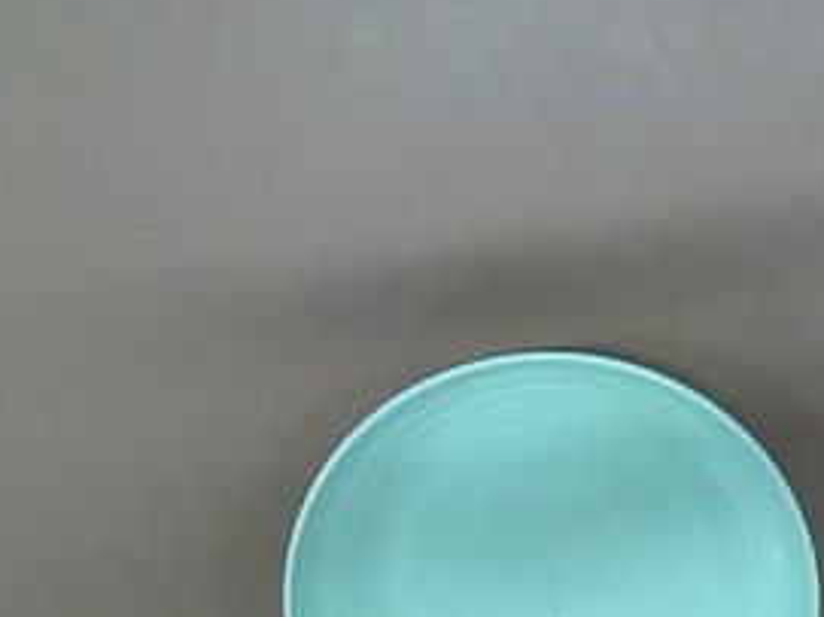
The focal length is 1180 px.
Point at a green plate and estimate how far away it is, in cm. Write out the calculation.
Location: (551, 575)
Edge pixels: (287, 601), (819, 601)
Size in pixels = 819 - 287 = 532 px
Physical size ≈ 19.7 cm
Depth = focal length × physical size / size in pixels = 1180 × 19.7 / 532 = 43.7 cm
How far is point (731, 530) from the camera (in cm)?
44.4
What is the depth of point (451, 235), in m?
0.43
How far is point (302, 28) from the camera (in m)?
0.42
